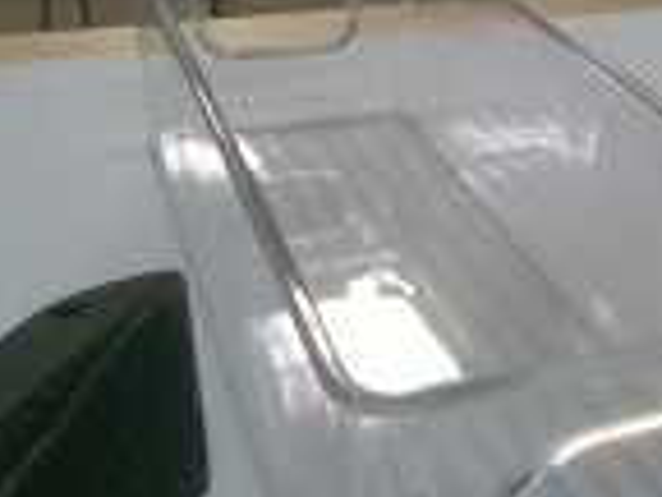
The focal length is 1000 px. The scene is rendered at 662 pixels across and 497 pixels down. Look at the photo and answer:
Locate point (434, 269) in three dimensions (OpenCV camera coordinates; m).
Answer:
(0.031, 0.006, 0.298)

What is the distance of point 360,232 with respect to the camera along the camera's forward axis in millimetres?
319

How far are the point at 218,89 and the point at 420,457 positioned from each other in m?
0.258

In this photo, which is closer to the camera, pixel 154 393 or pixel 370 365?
pixel 154 393

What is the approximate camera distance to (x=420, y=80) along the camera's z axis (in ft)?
1.218

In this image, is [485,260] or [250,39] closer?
[485,260]

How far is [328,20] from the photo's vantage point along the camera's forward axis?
37.4cm

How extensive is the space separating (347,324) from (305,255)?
0.123ft

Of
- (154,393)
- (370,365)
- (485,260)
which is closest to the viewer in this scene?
(154,393)

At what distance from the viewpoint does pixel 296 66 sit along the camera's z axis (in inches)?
14.98

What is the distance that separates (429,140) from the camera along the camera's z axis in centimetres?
36.9

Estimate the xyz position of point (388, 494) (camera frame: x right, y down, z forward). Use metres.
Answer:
(0.008, 0.035, 0.143)

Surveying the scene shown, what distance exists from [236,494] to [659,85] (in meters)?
0.285

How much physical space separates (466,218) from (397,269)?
1.46 inches

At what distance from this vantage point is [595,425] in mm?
146

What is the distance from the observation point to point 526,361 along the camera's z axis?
0.851ft

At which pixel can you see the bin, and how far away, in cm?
(512, 264), 29.7 cm

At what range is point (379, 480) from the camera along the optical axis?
0.463ft
